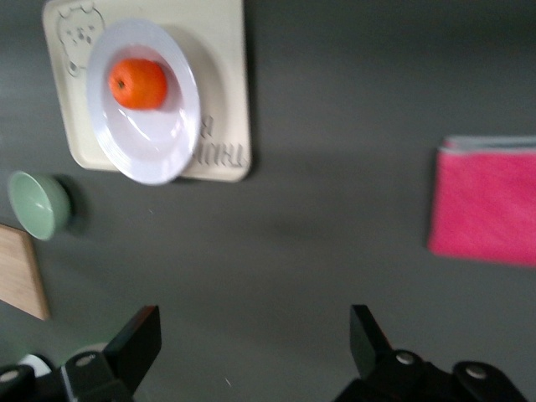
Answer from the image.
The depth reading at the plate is nineteen inches.
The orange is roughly three inches across.
